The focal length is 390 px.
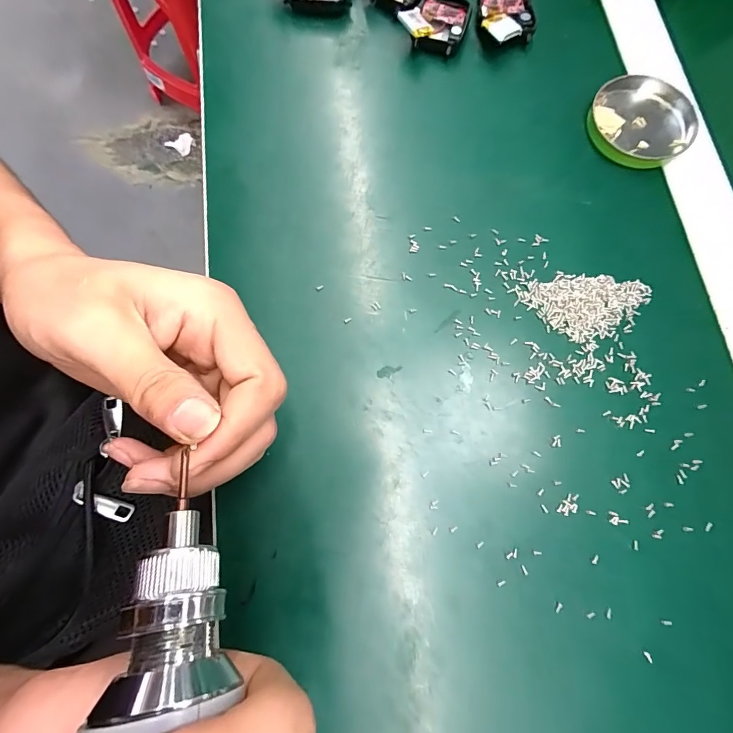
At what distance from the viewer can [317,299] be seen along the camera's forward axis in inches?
9.11

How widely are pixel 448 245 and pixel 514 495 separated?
5.86 inches

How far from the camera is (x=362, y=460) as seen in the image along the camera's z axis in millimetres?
209

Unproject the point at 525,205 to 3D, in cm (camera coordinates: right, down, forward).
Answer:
(10.0, -10.2, 24.4)

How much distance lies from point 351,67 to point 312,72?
1.11 inches

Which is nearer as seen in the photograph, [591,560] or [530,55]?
[591,560]

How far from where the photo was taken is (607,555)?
0.644 feet

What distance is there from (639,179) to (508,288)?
12.3 centimetres

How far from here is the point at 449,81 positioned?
271mm

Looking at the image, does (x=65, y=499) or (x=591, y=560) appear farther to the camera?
(x=65, y=499)

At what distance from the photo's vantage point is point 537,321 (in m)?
0.227

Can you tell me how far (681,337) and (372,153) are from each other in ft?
0.722

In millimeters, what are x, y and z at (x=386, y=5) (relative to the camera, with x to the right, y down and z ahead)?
(14, -261, 280)

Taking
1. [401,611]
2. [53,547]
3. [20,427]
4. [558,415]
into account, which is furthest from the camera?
[20,427]

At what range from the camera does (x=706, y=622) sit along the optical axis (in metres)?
0.190

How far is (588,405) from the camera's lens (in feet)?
0.705

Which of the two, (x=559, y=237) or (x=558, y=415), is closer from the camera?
(x=558, y=415)

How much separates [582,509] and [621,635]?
5.9 centimetres

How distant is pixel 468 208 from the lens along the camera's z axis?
0.246 meters

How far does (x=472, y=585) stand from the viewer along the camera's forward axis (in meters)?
0.193

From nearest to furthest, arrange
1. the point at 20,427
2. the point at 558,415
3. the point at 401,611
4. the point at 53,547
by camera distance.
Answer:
the point at 401,611 < the point at 558,415 < the point at 53,547 < the point at 20,427

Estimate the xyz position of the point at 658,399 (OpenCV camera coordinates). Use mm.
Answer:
(162, 18, 215)
